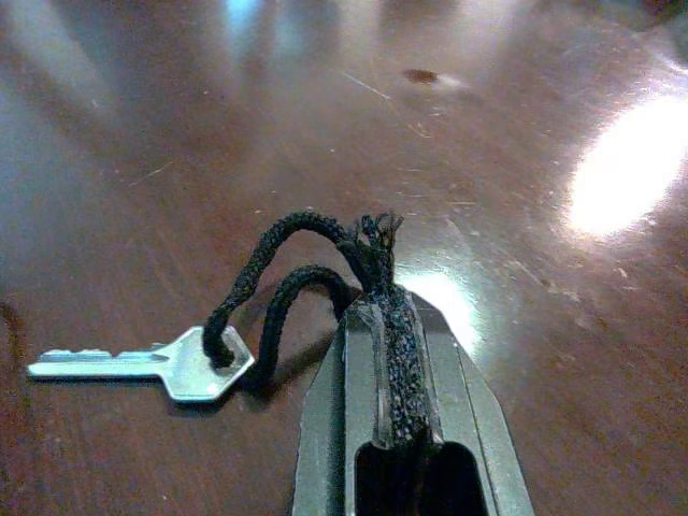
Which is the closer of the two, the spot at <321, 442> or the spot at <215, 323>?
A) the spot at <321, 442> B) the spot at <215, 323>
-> A) the spot at <321, 442>
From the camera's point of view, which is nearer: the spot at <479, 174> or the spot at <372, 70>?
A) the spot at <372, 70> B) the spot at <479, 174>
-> B) the spot at <479, 174>
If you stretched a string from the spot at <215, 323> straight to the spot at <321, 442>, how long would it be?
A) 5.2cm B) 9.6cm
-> A) 5.2cm
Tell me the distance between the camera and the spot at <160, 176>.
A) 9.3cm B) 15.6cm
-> B) 15.6cm
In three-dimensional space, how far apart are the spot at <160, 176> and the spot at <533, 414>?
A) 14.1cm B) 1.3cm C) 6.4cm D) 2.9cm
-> A) 14.1cm
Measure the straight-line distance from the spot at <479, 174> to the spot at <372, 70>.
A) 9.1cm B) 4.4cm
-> A) 9.1cm
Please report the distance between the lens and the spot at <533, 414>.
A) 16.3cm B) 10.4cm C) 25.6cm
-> B) 10.4cm
